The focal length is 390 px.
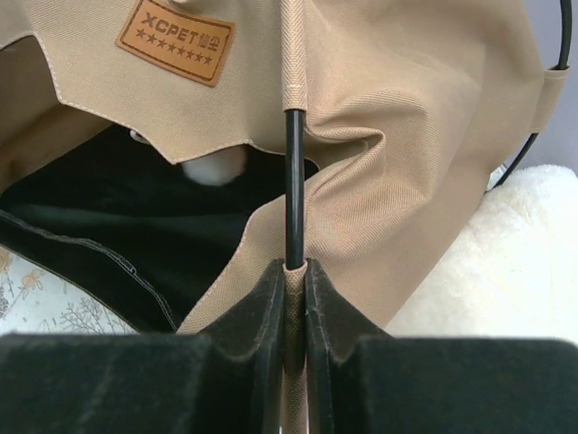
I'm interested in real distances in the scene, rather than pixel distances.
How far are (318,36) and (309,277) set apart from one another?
87 mm

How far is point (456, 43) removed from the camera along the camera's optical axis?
0.218 metres

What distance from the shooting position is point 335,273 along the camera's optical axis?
0.162 metres

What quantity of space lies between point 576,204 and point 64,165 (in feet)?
1.626

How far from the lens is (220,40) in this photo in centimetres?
17.9

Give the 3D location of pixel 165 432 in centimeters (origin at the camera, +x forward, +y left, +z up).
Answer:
(2.9, 0.9, -1.6)

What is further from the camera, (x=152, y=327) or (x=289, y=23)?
(x=152, y=327)

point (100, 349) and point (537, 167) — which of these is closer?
point (100, 349)

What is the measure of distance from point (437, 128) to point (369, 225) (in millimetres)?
51

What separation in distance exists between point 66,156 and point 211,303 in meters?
0.272

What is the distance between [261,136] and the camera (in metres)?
0.176

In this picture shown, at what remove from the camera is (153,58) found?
7.39 inches

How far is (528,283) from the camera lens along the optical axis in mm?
362

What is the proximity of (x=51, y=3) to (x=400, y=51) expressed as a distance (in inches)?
6.61

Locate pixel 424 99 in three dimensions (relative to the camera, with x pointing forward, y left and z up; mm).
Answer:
(161, -56, 49)

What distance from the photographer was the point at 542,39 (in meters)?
0.415

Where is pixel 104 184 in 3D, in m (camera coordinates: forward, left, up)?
(0.344, 0.160, 0.028)

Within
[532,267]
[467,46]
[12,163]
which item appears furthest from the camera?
[532,267]

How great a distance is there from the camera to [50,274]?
0.412m

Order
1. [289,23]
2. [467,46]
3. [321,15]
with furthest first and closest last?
1. [467,46]
2. [321,15]
3. [289,23]

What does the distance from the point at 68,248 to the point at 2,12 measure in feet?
0.674

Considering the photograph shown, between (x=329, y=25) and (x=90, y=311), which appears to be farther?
(x=90, y=311)

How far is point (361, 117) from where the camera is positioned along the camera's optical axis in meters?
0.153
